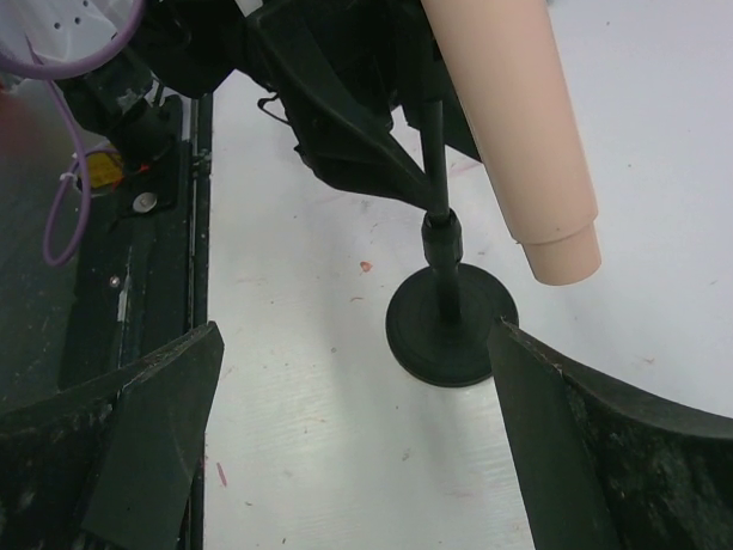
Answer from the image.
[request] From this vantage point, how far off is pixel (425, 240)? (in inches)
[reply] 11.2
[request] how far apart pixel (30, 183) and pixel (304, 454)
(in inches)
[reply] 20.3
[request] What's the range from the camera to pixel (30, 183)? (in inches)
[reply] 23.6
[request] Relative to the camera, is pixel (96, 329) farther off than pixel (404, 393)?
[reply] Yes
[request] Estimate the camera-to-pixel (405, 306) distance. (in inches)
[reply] 15.9
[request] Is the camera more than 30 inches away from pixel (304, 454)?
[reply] No
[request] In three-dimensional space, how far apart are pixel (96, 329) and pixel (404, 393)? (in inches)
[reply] 12.3
